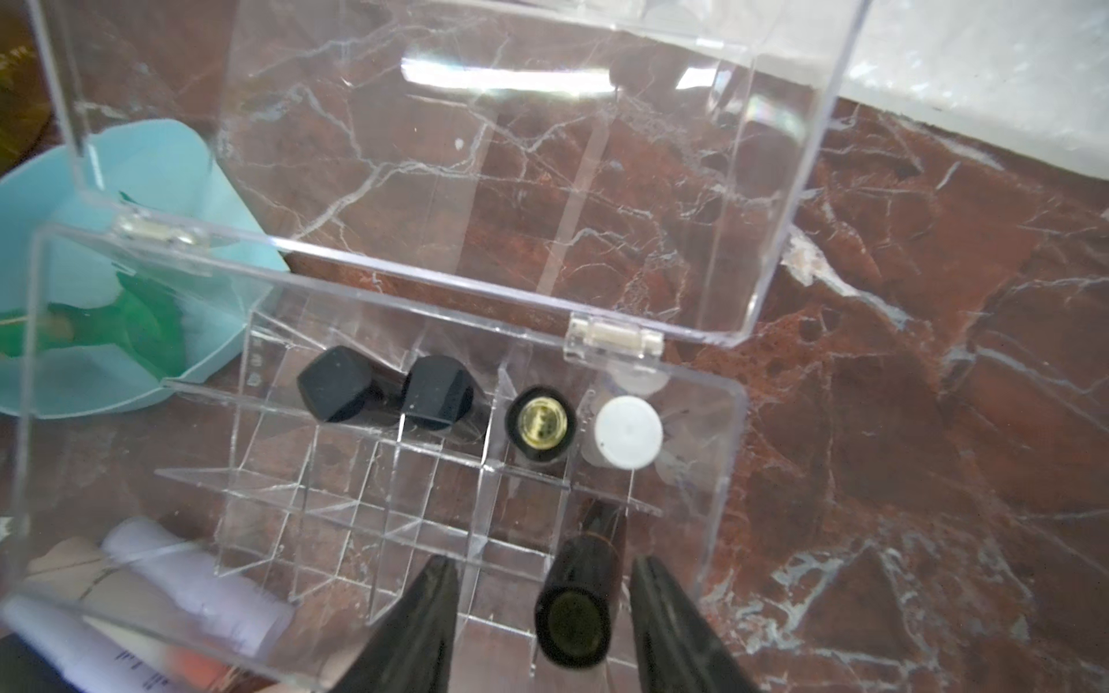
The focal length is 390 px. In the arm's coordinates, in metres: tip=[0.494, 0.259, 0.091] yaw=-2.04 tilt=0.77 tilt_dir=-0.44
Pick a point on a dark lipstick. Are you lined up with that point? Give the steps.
Dark lipstick: pixel (574, 611)
Where the gripper would land if it went straight down: (543, 569)
Gap right in the image ≈ 0.007 m
Gap up in the image ≈ -0.008 m
Image right, in the arm's axes = (cos(yaw), sin(yaw)) = (cos(-2.04), sin(-2.04)) = (-0.452, -0.892)
Image up, in the arm's axes = (-sin(yaw), cos(yaw)) = (0.892, -0.452)
Move = gap right × image right + gap up × image up = 0.007 × (-0.452, -0.892) + (-0.008) × (0.892, -0.452) = (-0.010, -0.003) m
Goal = tip + move = (0.494, 0.259) + (-0.010, -0.003) = (0.484, 0.256) m
Length of the move = √((-0.010)² + (-0.003)²) = 0.010 m
Lined up (within 0.02 m)? 0.010 < 0.02, so yes
